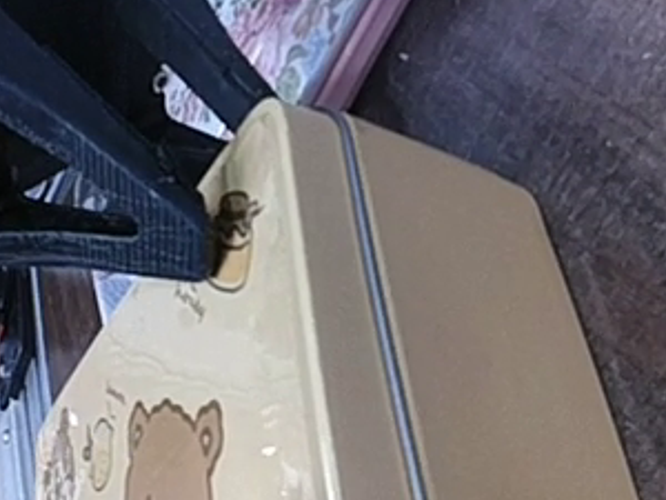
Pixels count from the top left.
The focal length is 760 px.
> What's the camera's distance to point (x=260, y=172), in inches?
5.1 inches
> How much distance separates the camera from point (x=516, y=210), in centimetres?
14.8 centimetres
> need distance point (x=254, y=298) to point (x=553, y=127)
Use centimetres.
7.8 centimetres
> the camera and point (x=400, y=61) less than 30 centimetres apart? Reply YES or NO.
YES
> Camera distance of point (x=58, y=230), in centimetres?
15.1 centimetres
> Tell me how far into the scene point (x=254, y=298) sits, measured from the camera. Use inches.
4.8 inches
